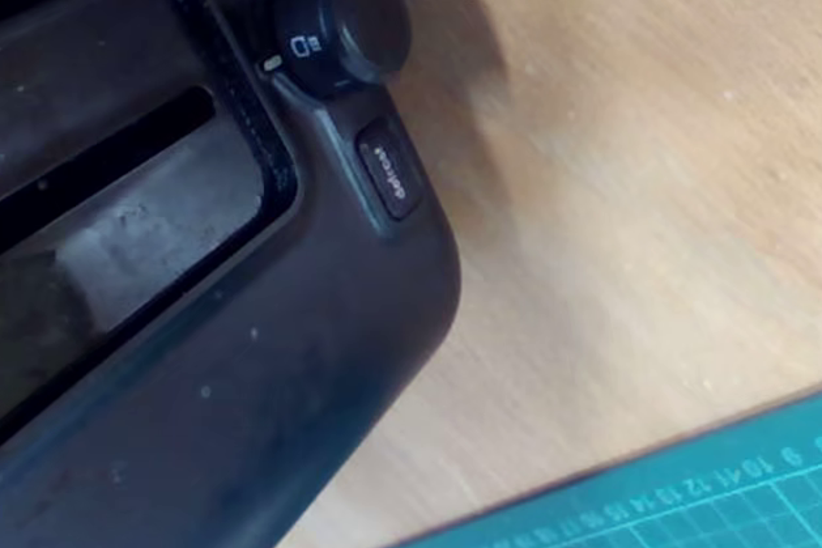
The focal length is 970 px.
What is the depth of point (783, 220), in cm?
30.4
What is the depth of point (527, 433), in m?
0.411
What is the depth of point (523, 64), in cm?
31.8
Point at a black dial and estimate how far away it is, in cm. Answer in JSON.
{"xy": [337, 0], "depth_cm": 25.3}
